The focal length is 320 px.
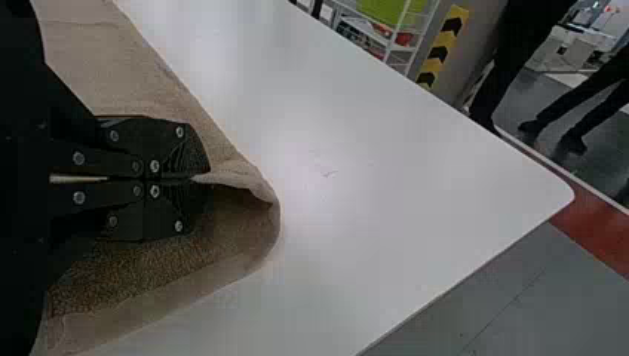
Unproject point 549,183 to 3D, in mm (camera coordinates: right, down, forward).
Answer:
(288, 8, 400)

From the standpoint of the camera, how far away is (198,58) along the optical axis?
0.414 m

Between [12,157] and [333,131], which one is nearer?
[12,157]

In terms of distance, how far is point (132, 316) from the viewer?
0.162 metres

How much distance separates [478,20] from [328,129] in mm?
2412

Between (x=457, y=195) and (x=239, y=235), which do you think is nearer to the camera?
(x=239, y=235)

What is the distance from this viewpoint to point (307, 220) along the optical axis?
0.811 ft

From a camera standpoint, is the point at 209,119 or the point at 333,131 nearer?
the point at 209,119

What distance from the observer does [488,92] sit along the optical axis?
243.8 centimetres

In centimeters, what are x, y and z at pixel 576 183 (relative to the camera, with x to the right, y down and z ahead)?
(195.1, 4.9, 242.2)

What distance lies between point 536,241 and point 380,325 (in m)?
1.915

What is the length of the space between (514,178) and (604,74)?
302.6 cm

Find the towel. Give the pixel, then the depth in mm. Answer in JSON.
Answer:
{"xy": [141, 67], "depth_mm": 339}

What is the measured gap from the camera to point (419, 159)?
14.30 inches

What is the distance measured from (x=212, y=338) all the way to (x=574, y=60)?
8.800 meters

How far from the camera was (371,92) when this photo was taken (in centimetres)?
47.7

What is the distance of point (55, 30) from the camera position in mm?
359

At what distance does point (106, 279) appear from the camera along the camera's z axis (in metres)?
0.167
